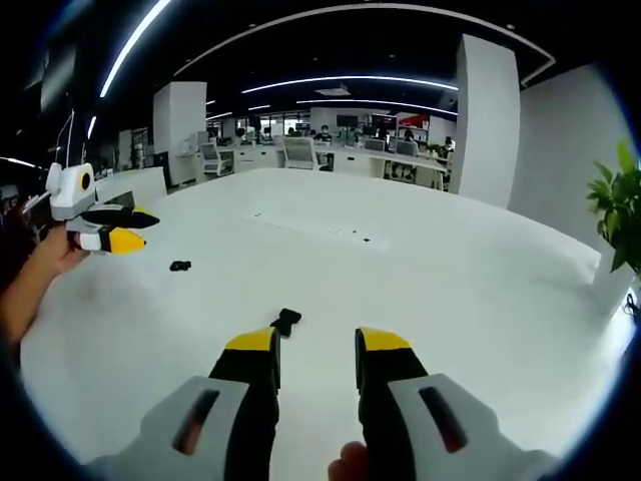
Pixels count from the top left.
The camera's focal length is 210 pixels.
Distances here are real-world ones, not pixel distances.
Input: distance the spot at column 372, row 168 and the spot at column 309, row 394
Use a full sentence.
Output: The distance of the spot at column 372, row 168 from the spot at column 309, row 394 is about 227.5 cm.
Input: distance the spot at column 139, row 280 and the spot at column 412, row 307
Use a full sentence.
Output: The distance of the spot at column 139, row 280 from the spot at column 412, row 307 is about 36.2 cm.
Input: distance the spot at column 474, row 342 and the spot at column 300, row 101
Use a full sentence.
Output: The distance of the spot at column 474, row 342 from the spot at column 300, row 101 is about 554.6 cm.
